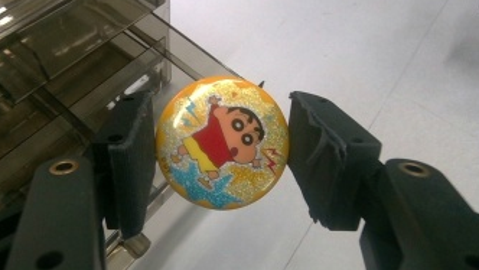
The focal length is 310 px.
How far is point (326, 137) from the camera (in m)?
0.078
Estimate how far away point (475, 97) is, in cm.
26.0
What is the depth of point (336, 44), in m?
0.277
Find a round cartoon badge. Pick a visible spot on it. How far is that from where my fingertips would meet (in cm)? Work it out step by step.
Where the fingertips would meet: at (214, 132), depth: about 10.8 cm
Round cartoon badge: at (222, 143), depth: about 9.2 cm
Ahead = object depth - fingertip depth = 9.2 - 10.8 = -1.6 cm
Right of the fingertips: about 0.2 cm
Down from the fingertips: about 0.4 cm
Distance = sqrt(ahead^2 + right^2 + down^2) = sqrt((-1.6)^2 + 0.2^2 + 0.4^2) = 1.7 cm
